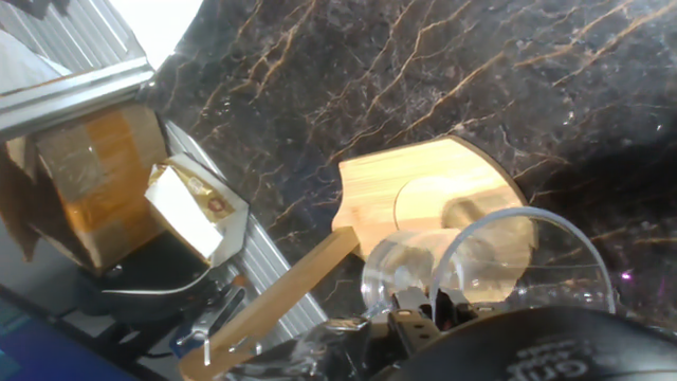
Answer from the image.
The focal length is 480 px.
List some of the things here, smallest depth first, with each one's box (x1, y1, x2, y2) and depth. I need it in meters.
- wooden stick: [180, 226, 359, 381], 0.334 m
- wooden cutting board: [180, 138, 526, 381], 0.387 m
- cardboard box: [0, 103, 167, 273], 0.551 m

